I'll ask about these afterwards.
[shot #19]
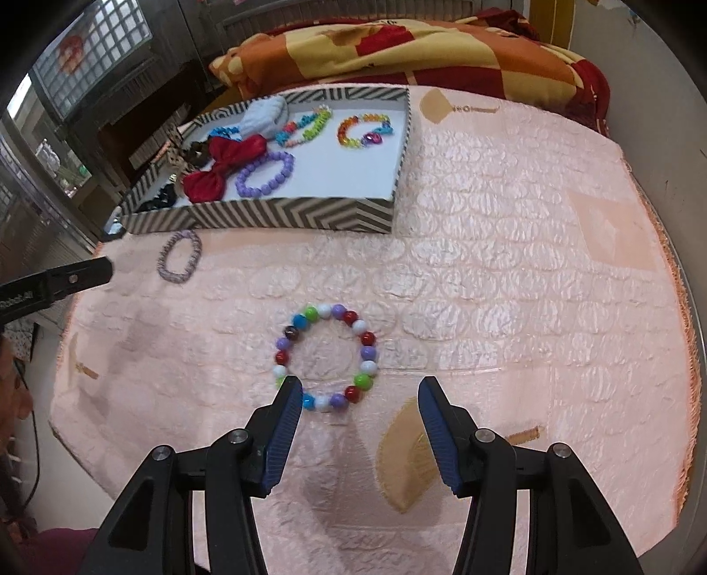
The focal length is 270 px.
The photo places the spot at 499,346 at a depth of 156 millimeters.
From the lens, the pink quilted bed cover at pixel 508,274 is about 175 millimeters away.
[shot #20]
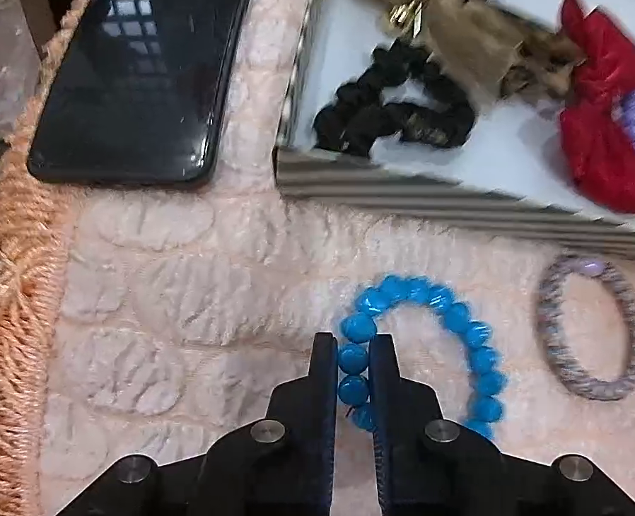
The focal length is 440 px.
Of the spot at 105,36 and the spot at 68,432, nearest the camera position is the spot at 68,432.
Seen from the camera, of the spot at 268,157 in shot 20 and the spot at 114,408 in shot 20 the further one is the spot at 268,157 in shot 20.
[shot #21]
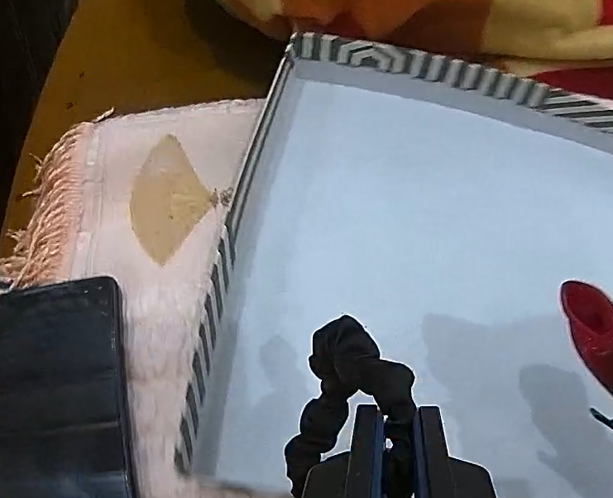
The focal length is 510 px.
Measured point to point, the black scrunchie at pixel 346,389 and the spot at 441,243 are 130 millimeters apart.
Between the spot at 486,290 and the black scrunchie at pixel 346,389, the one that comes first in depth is the black scrunchie at pixel 346,389.
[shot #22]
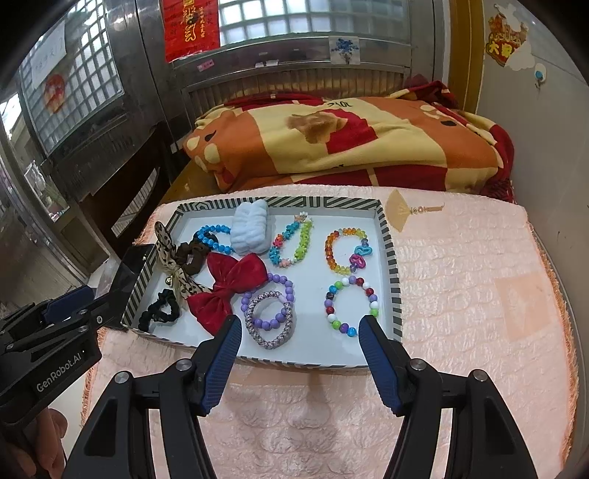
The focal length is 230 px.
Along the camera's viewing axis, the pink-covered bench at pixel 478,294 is 231 millimeters out.
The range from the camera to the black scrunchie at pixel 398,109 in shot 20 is 134 millimeters.
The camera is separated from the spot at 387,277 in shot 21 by 234 millimeters.
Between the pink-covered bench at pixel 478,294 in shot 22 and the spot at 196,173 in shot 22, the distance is 613 millimeters.
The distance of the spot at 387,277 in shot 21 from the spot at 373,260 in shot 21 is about 11 millimeters.
